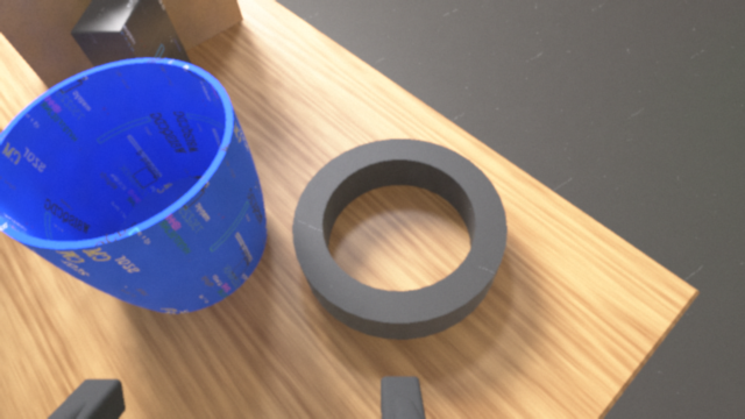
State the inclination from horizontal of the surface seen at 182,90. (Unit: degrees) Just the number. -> 89
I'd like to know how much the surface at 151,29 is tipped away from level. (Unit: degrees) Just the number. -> 90
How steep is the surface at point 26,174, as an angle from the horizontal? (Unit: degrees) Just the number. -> 89
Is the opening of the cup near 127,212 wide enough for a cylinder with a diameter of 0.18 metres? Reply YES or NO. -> NO
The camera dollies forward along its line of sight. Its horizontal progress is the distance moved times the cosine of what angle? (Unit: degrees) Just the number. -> 57
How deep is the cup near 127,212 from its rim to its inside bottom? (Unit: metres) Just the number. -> 0.08
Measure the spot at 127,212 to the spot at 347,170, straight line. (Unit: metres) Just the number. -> 0.13
